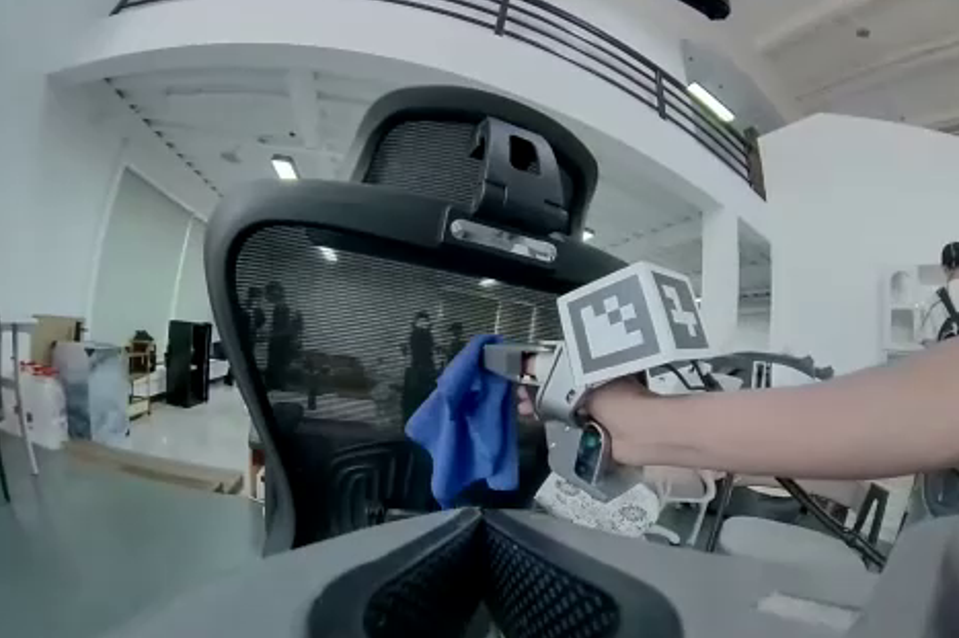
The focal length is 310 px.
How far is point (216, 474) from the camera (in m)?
1.56
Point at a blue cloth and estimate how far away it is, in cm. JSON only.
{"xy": [465, 417], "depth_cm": 32.4}
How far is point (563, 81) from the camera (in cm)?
151.8
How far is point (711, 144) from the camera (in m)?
2.18
